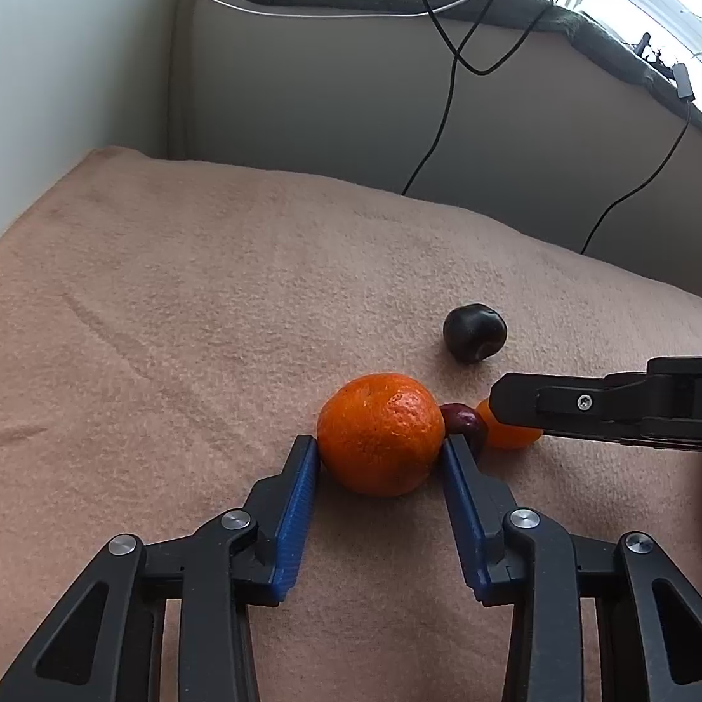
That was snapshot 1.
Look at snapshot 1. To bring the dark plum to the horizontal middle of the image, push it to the left.
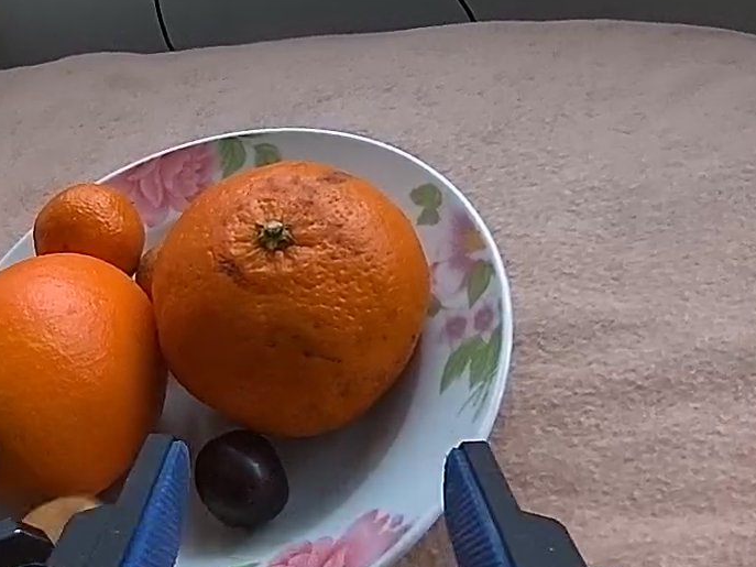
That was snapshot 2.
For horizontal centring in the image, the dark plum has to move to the right.
